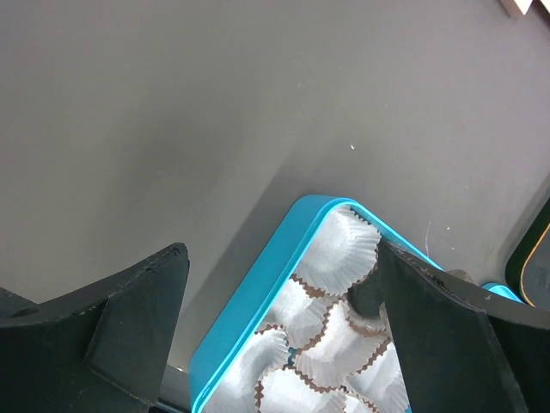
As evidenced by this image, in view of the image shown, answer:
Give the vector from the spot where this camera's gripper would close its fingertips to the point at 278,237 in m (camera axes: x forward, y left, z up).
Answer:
(0.112, 0.002, -0.004)

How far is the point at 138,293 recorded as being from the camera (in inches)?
3.89

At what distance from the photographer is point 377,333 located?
0.278 metres

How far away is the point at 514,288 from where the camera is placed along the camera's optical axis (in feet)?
1.120

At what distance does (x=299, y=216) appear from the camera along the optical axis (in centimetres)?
25.0

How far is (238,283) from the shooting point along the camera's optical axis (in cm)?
26.6

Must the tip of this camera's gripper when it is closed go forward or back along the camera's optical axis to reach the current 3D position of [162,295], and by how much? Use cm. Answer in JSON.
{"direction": "back", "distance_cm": 3.2}

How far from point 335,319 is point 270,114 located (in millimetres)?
168

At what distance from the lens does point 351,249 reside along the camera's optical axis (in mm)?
286

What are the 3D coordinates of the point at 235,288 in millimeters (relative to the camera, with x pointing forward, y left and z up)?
(266, 34, -64)

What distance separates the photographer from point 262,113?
0.262 meters

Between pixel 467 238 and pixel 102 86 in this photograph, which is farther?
pixel 467 238

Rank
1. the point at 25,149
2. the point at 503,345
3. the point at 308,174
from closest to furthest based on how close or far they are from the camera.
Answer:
the point at 503,345 → the point at 25,149 → the point at 308,174

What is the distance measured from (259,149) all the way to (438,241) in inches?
7.68

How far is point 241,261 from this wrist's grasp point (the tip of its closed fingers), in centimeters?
12.3

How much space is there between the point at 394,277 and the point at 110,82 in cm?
22.0

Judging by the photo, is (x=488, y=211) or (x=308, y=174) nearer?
(x=308, y=174)

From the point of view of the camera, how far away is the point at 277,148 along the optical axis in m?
0.267

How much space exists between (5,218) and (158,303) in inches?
6.82

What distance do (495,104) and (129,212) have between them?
1.149 ft

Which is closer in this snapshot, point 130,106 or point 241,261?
point 130,106

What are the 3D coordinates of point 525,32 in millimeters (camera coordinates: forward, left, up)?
(333, -246, 175)

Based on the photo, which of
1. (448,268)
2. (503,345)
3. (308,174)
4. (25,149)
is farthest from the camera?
(448,268)

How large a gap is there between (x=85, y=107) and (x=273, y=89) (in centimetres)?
13.5

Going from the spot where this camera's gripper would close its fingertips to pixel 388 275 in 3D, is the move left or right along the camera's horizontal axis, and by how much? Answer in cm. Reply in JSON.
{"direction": "right", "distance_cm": 4.2}

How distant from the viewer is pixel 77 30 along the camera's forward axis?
22.0 cm

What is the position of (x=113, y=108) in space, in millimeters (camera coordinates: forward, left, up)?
(230, 115, 68)
